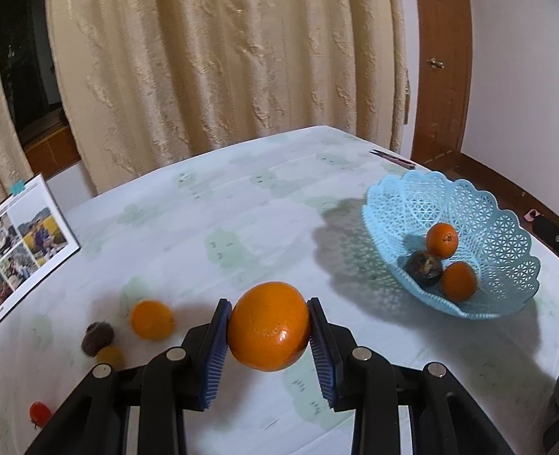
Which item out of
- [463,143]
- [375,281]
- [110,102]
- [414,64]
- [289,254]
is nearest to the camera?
[375,281]

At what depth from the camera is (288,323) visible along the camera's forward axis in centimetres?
9.5

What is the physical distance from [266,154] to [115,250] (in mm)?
321

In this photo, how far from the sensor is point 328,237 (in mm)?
291

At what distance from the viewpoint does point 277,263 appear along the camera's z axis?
0.874 ft

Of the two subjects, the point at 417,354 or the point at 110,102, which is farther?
the point at 110,102

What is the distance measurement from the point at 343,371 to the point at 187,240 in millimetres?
276

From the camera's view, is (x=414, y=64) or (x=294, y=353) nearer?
(x=294, y=353)

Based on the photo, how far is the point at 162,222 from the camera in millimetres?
340

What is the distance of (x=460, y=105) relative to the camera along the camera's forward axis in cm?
156.5

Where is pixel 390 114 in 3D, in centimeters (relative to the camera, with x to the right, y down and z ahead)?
(45.9, -46.9, 90.8)

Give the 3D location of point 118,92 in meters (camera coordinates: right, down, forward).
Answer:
(-0.385, -0.338, 0.468)

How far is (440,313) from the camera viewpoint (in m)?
0.196

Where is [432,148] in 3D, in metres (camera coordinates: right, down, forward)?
(1.137, -0.593, 1.592)

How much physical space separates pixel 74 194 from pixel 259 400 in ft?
2.485

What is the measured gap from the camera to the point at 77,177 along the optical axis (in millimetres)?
557

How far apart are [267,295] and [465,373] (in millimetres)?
192

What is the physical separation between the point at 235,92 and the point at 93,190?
0.505 meters

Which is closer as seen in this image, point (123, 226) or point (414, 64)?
point (123, 226)

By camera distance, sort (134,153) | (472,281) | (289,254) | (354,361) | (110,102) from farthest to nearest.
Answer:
1. (134,153)
2. (110,102)
3. (289,254)
4. (472,281)
5. (354,361)

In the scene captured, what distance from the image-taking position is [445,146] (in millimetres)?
1707

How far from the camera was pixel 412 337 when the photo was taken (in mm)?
184

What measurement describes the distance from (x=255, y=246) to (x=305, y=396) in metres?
0.174
